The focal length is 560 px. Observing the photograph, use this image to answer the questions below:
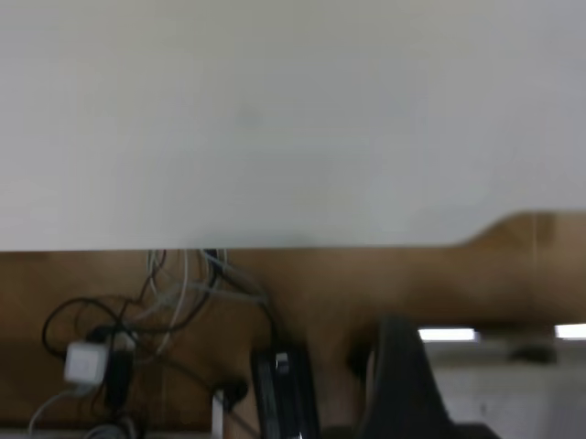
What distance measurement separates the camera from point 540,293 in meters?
0.445

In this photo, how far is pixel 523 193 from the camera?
0.437 meters

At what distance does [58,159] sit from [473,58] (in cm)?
33.4

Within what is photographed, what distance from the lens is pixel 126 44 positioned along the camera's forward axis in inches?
17.49

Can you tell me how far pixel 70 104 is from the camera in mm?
445

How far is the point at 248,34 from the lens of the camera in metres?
0.442

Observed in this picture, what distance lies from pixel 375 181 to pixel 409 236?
51 millimetres

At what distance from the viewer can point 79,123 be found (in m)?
0.445

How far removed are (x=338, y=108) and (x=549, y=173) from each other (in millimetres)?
170

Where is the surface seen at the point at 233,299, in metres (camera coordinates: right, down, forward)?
(-0.054, 0.061, 0.463)

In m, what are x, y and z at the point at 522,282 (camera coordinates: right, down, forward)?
(0.176, 0.044, 0.447)

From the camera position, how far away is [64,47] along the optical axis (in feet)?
1.462

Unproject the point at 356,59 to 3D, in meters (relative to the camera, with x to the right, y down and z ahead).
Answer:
(0.045, -0.130, 0.440)

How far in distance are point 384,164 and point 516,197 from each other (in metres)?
0.105

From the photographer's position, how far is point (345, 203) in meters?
0.440

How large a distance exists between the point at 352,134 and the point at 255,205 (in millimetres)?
94

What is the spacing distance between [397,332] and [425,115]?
1.158ft

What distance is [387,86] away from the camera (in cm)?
43.9
